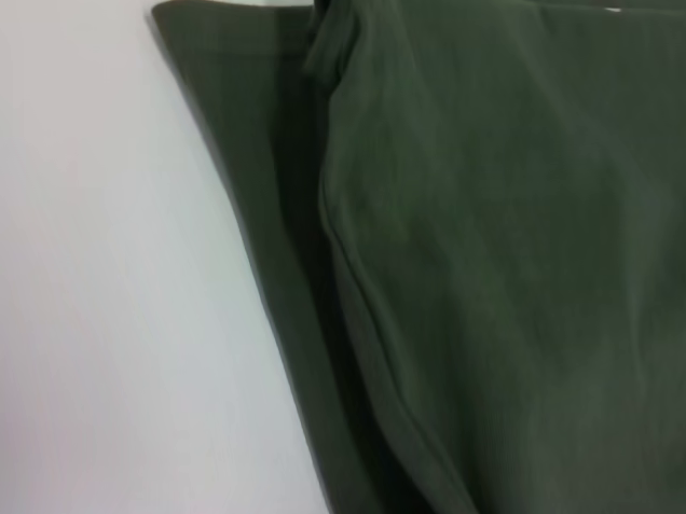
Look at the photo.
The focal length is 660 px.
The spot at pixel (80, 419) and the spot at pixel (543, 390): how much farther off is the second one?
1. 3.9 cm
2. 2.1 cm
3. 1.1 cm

1

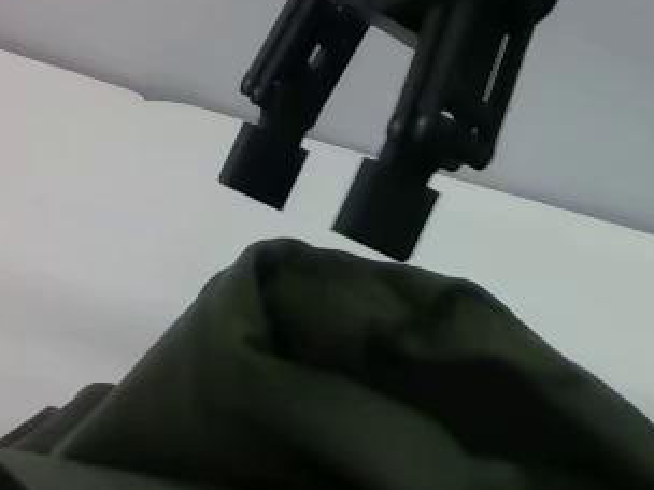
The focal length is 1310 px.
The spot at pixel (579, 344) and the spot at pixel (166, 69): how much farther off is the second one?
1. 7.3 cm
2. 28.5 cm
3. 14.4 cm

2

